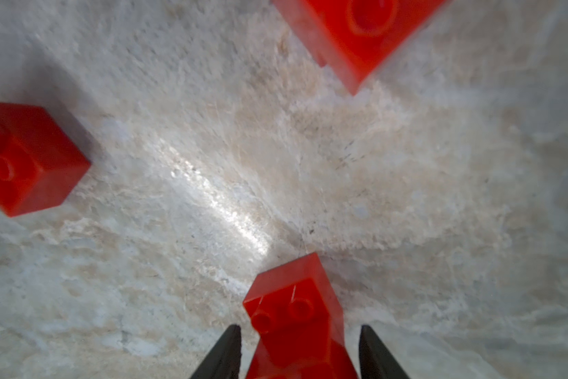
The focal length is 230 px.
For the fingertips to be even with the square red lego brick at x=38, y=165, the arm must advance 2.4 centimetres.
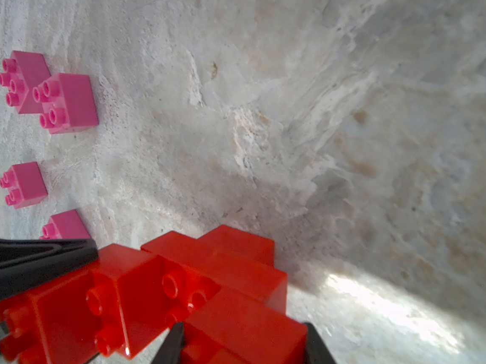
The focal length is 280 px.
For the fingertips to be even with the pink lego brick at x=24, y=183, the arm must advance 15.9 centimetres.
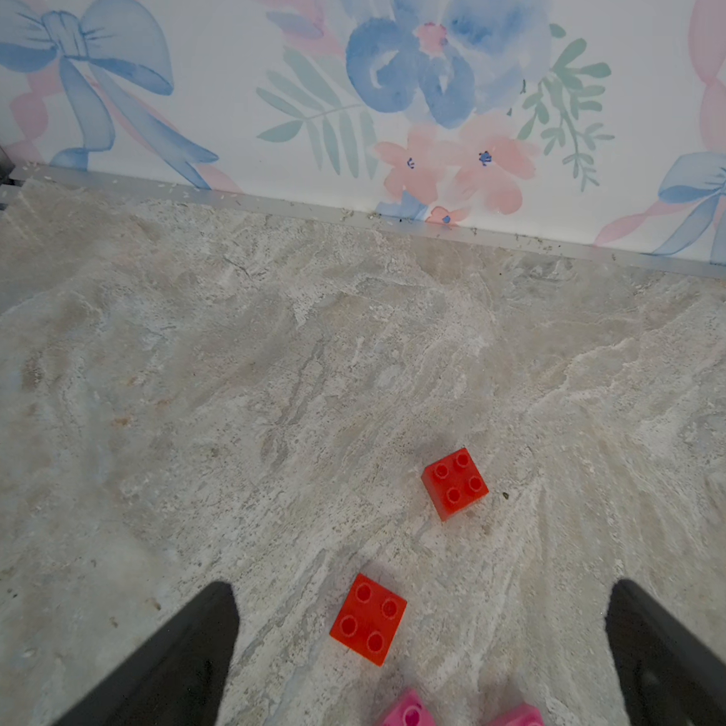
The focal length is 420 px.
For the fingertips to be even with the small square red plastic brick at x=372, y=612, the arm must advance 8.2 centimetres.
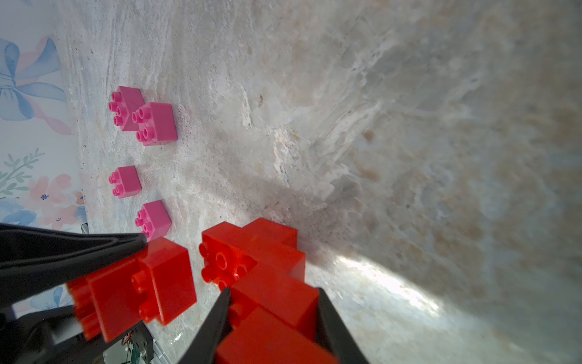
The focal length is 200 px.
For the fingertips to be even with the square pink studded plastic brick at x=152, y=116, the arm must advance 11.8 centimetres.
